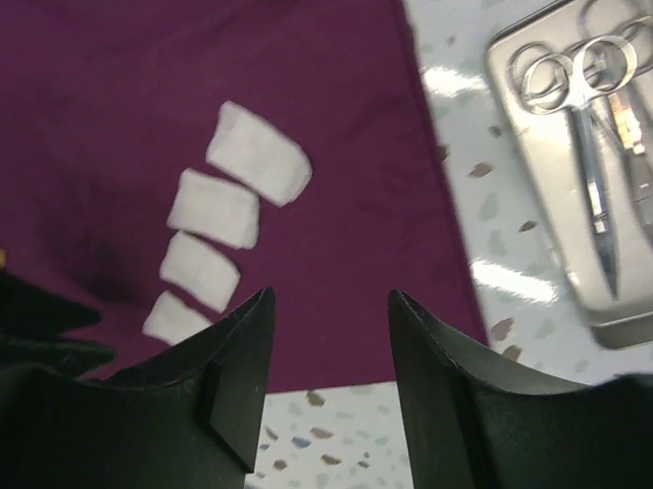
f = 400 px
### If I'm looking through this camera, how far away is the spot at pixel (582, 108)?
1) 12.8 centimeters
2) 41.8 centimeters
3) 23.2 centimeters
3) 23.2 centimeters

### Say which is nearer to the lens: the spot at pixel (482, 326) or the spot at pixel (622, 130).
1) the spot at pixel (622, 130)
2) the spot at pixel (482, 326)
1) the spot at pixel (622, 130)

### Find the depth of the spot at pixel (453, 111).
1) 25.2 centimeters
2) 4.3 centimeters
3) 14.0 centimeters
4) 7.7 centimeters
1) 25.2 centimeters

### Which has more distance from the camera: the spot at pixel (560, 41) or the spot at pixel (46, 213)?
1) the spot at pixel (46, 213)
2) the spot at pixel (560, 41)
1) the spot at pixel (46, 213)

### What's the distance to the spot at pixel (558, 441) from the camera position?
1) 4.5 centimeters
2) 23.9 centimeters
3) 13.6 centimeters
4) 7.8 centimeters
1) 4.5 centimeters

